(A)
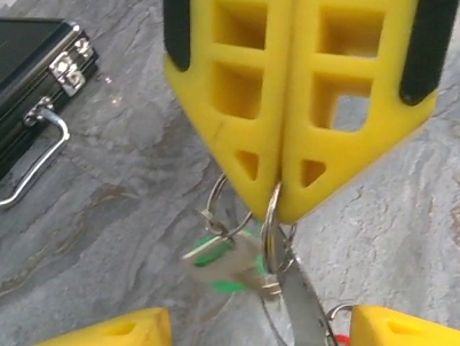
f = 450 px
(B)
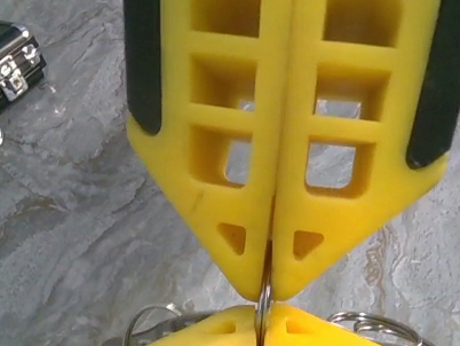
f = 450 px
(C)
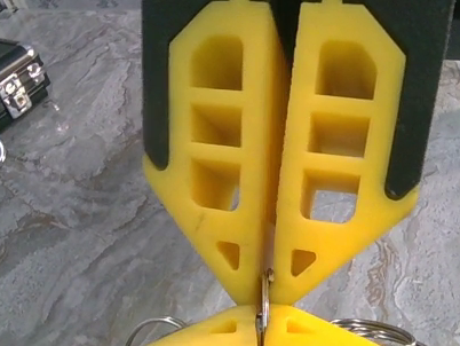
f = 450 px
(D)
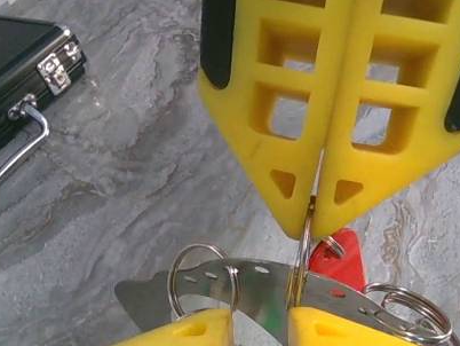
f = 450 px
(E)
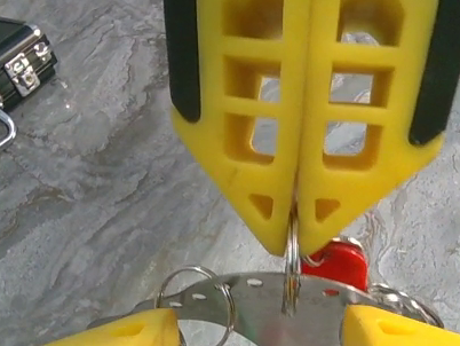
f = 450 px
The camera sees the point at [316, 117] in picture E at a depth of 0.08 metres.
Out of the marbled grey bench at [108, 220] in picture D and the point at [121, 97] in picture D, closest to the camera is the marbled grey bench at [108, 220] in picture D.
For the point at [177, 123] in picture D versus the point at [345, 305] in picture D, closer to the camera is the point at [345, 305] in picture D.
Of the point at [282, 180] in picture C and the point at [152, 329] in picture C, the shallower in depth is the point at [282, 180] in picture C.
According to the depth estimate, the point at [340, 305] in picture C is 0.28 metres from the camera.
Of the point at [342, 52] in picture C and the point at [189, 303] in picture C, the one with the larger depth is the point at [189, 303] in picture C.
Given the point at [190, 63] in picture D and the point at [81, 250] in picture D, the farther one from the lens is the point at [190, 63] in picture D.
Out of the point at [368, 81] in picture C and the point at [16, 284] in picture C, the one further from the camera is the point at [16, 284] in picture C.
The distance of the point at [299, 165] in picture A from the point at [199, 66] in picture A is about 0.03 metres.
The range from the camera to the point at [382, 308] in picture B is 0.27 metres.
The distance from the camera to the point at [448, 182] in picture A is 0.29 metres.
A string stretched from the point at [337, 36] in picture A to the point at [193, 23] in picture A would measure 0.03 metres.
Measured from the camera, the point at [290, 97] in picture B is 0.07 metres away.
